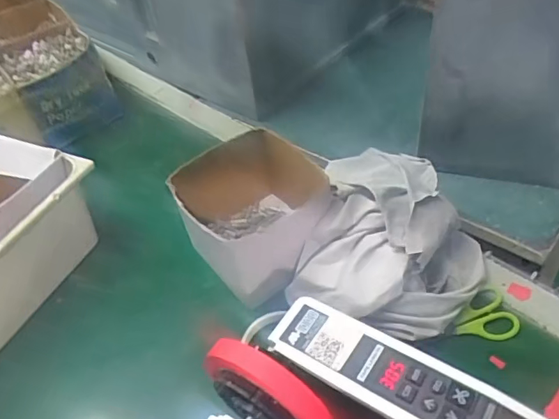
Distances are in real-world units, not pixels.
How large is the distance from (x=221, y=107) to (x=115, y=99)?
16.9 cm

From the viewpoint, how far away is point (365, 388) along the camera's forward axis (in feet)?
1.136

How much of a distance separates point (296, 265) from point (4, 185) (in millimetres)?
362

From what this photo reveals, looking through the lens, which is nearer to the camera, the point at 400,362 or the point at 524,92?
the point at 400,362

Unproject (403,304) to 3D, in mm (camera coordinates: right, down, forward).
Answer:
(125, 96, 509)

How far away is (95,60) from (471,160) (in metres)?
0.585

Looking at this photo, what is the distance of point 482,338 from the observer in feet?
1.671

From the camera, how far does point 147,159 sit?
2.638 ft

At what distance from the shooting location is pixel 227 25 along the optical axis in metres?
0.724

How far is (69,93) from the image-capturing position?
0.803 meters

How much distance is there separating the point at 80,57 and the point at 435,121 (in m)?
0.541

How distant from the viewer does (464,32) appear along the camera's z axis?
565 millimetres

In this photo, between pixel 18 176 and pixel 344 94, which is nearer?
pixel 18 176

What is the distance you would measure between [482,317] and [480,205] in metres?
0.174

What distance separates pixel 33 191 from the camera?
0.620 m

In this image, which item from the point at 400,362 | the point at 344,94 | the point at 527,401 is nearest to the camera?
the point at 400,362

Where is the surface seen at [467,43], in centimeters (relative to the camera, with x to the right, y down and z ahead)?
(21.5, -19.0, 57.1)

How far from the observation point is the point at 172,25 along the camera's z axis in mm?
835

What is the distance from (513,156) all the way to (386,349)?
399mm

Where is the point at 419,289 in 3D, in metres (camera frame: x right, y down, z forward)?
(0.144, 0.082, 0.517)

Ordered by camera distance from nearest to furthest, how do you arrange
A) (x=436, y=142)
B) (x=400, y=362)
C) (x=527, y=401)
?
(x=400, y=362)
(x=527, y=401)
(x=436, y=142)

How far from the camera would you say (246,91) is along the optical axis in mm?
802

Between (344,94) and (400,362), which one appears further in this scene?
(344,94)
